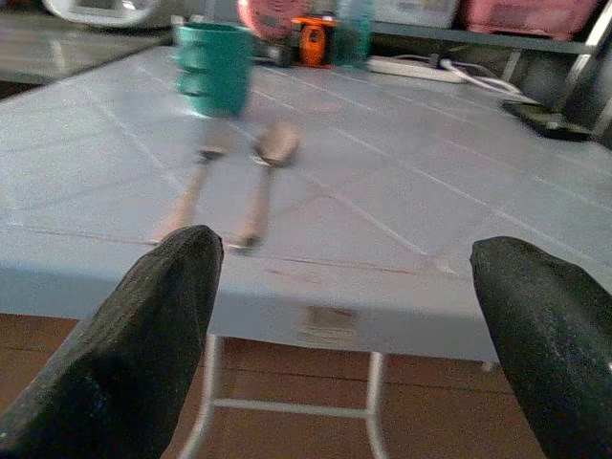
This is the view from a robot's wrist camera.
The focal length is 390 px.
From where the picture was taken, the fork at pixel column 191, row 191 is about 293mm away.
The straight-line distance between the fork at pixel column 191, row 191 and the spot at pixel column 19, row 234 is 110mm.
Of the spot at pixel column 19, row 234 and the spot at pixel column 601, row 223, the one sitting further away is the spot at pixel column 601, row 223.
